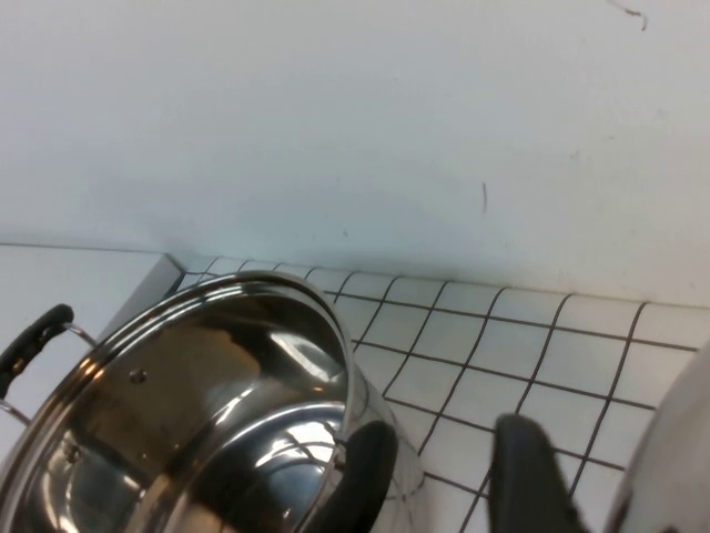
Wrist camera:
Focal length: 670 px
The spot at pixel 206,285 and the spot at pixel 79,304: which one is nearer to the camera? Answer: spot at pixel 206,285
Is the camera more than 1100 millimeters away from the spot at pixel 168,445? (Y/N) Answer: N
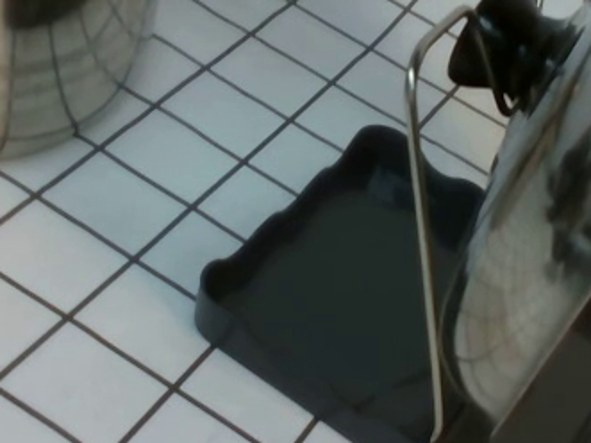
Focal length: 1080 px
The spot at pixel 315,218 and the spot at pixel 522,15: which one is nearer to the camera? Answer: spot at pixel 522,15
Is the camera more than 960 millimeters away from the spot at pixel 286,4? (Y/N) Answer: N
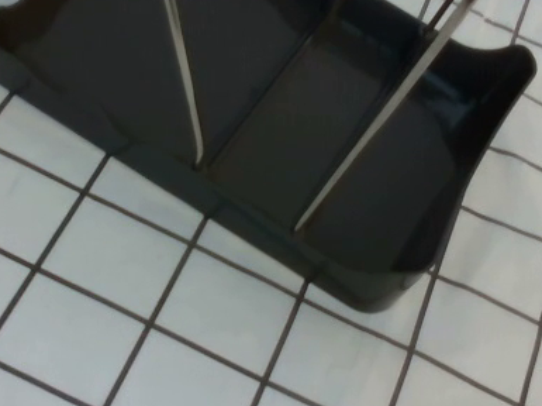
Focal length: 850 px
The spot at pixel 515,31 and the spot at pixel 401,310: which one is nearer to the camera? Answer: spot at pixel 401,310
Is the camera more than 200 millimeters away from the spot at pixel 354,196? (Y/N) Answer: Y
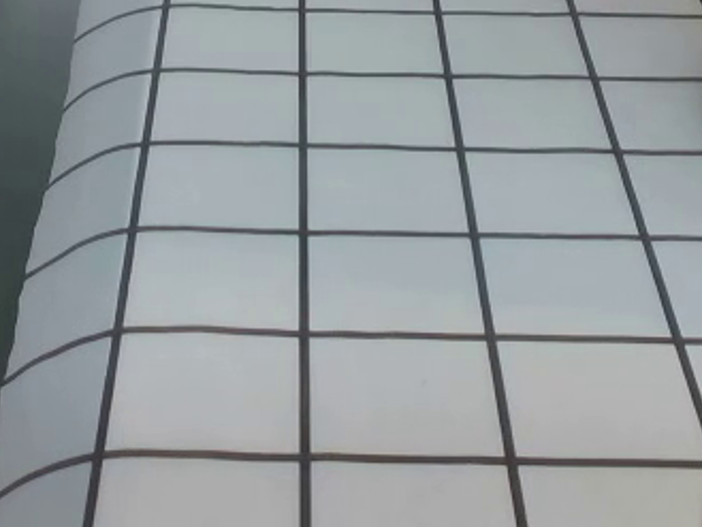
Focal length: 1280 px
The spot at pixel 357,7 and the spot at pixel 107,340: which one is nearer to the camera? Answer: spot at pixel 107,340
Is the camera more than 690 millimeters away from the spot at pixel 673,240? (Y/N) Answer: N
